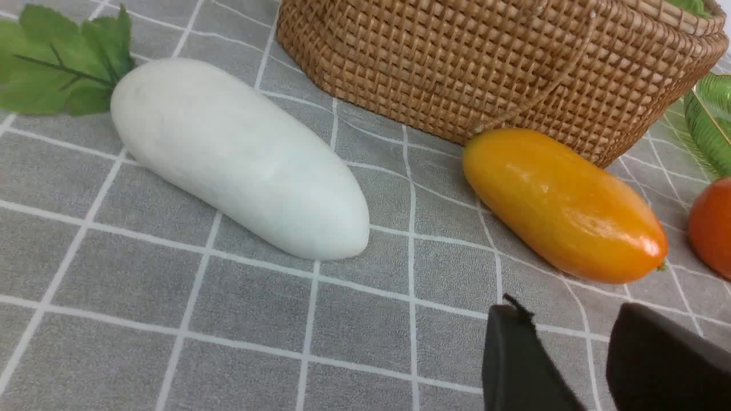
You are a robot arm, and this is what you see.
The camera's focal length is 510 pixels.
How long is the mango from one end to the other? No need to be exact. Reply in plain English. A ruler laid along the mango would read about 12 centimetres.
i wonder if the mango is wider than 10 centimetres
Reply YES or NO. NO
Could you estimate how far the mango is from the camera? No need to be exact. Reply in plain English. Seen from the camera, the mango lies at a depth of 26 centimetres.
